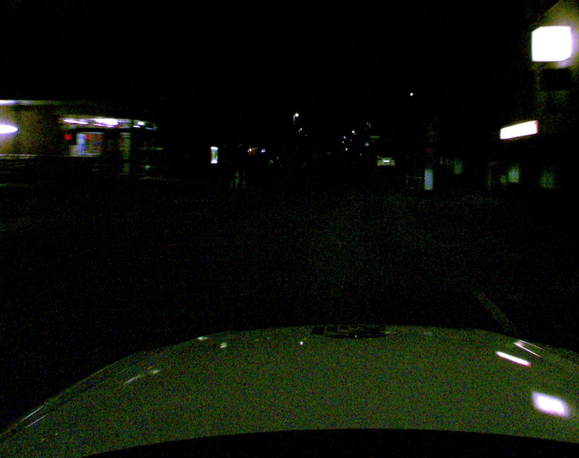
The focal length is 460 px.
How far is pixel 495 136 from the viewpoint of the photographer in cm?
1735

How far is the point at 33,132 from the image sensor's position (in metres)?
21.1

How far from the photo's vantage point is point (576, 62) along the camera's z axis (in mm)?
9858

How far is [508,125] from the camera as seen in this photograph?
15.6 metres

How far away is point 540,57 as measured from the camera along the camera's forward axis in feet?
40.0

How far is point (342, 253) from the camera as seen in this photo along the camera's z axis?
7.20 metres

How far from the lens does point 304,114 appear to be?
42.8 metres
